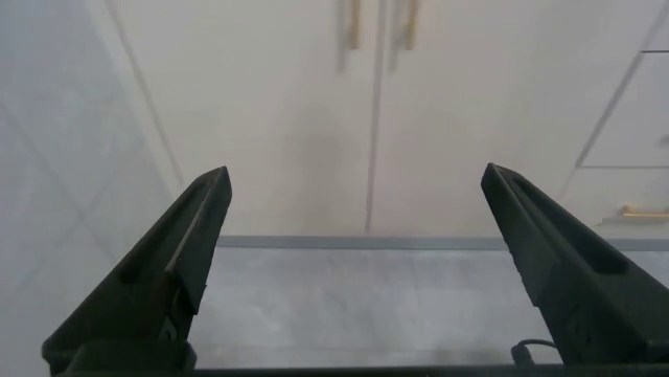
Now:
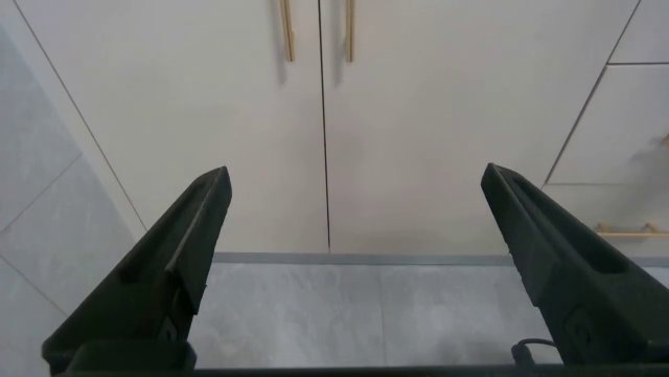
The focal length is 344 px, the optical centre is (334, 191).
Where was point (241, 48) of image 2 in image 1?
[308, 36]
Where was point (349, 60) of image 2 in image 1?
[408, 47]
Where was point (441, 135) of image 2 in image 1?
[484, 120]
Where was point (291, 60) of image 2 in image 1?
[353, 47]
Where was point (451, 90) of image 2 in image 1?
[497, 77]
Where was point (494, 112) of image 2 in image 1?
[535, 98]
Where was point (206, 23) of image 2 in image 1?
[278, 12]
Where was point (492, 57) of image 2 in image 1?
[538, 45]
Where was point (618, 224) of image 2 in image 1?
[642, 207]
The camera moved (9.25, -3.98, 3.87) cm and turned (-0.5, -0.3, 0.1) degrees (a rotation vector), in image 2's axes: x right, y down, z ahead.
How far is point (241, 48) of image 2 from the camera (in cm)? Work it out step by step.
In image 1: (308, 36)
Lens distortion: small
Corrected for the turn = (308, 36) rotated by (0.5, 0.3, -0.1) degrees = (309, 32)
Shift in x = 309 − 241 = 68 px
Pixels from centre = 309 − 334 = -25 px
Depth = (focal length × move right − pixels from centre × move ahead) / shift = (344 × 9.25 − (-25) × 3.87) / 68 = (3182 − (-96.75)) / 68 = 3278.75 / 68 = 48.2 cm
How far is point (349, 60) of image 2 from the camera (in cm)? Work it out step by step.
In image 1: (408, 47)
Lens distortion: small
Corrected for the turn = (408, 47) rotated by (0.5, 0.3, -0.1) degrees = (410, 43)
Shift in x = 410 − 349 = 61 px
Pixels from centre = 410 − 334 = 76 px
Depth = (focal length × move right − pixels from centre × move ahead) / shift = (344 × 9.25 − 76 × 3.87) / 61 = (3182 − 294.12) / 61 = 2887.88 / 61 = 47.3 cm
